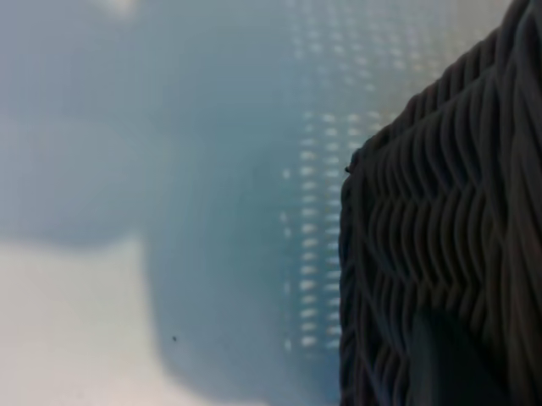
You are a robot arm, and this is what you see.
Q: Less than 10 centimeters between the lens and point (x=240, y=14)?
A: nope
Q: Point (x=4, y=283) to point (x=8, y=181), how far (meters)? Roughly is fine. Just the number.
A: 0.03
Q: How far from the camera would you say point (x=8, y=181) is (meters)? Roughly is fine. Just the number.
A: 0.15
